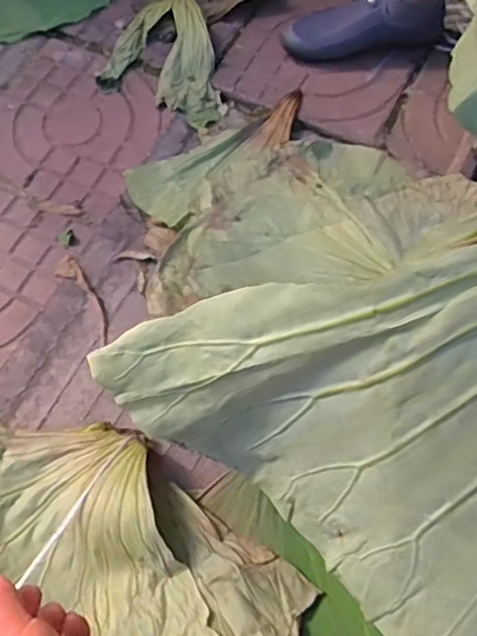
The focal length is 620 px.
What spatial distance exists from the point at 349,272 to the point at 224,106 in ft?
1.22

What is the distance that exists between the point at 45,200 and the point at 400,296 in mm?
756

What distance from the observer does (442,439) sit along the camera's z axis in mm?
337

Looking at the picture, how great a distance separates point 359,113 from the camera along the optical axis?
983 mm

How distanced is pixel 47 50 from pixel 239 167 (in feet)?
1.41

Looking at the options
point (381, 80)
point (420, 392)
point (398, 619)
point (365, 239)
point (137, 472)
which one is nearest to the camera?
point (420, 392)

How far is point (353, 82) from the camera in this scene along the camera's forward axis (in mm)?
996

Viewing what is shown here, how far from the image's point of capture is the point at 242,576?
69.1 centimetres

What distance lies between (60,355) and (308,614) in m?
0.46

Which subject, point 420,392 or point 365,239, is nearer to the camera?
point 420,392

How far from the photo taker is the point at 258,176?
94.9cm

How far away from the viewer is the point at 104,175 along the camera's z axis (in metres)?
0.97

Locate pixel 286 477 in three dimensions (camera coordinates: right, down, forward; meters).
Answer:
(0.034, 0.114, 0.445)

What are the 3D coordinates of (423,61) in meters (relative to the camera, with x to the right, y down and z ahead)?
(0.309, -0.431, 1.053)

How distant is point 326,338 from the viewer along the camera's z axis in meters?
0.34

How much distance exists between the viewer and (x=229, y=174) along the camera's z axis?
0.96m

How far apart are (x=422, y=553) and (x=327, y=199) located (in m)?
0.61

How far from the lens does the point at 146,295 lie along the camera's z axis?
860 mm

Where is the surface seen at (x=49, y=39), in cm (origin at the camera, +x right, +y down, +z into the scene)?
(-33.6, -49.6, 108.5)

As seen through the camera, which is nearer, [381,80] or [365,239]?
[365,239]

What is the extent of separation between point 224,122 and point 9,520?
0.68 m

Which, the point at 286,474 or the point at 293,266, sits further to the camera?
the point at 293,266

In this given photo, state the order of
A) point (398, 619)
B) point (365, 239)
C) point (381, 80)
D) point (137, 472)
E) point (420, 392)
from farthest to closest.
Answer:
point (381, 80) → point (365, 239) → point (137, 472) → point (398, 619) → point (420, 392)
